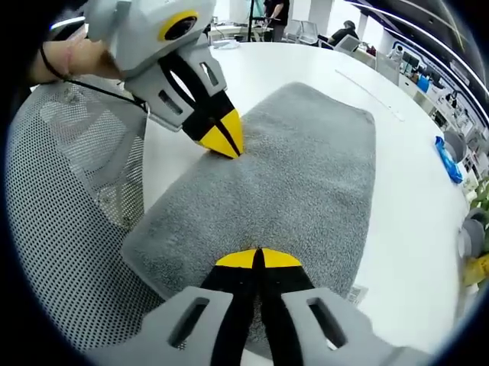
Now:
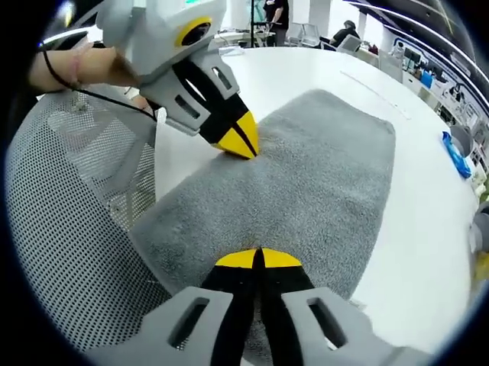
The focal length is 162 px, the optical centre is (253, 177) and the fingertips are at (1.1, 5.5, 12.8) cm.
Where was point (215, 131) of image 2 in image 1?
[198, 128]
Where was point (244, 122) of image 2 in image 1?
[229, 120]
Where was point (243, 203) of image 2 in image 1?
[235, 205]
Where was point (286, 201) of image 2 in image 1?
[278, 198]
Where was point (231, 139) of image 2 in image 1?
[214, 138]
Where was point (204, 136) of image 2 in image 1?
[187, 133]
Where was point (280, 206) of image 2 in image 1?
[272, 204]
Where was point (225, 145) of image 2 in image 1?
[207, 143]
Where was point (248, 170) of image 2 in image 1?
[235, 170]
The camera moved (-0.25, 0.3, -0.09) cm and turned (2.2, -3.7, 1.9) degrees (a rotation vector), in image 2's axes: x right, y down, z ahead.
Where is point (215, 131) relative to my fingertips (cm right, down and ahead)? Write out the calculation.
In image 1: (198, 128)
Lens distortion: small
Without the rotation = (198, 128) rotated by (-2.2, 3.7, -1.9) degrees = (209, 137)
Parallax in x = 209 - 215 = -6 px, too small to triangulate
Depth: about 13.8 cm
Right of the camera: about -3.5 cm
Down from the camera: about -4.1 cm
From the fingertips = (right, down, depth) - fingertips = (-3.5, -4.1, 13.8) - (1.1, 5.5, 12.8) = (-4.6, -9.6, 1.0) cm
Would closing now pinch that exact spot? no
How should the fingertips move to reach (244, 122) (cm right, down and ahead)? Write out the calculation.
In image 1: (229, 120)
Lens distortion: small
Without the rotation = (229, 120) rotated by (-2.2, 3.7, -1.9) degrees = (238, 128)
Parallax in x = 238 - 244 = -6 px, too small to triangulate
Depth: about 15.3 cm
Right of the camera: about -0.9 cm
Down from the camera: about -5.4 cm
From the fingertips = (right, down, depth) - fingertips = (-0.9, -5.4, 15.3) - (1.1, 5.5, 12.8) = (-2.0, -10.9, 2.5) cm
Would closing now pinch that exact spot? no
